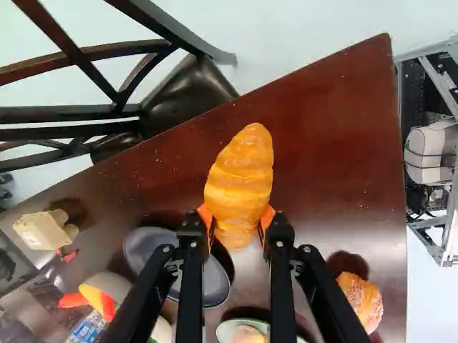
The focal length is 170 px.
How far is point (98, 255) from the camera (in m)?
0.467
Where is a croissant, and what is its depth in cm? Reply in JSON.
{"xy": [237, 189], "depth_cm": 13.8}
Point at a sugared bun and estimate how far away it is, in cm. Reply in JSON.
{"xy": [363, 296], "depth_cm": 23.2}
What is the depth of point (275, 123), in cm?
20.0
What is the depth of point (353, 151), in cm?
19.0
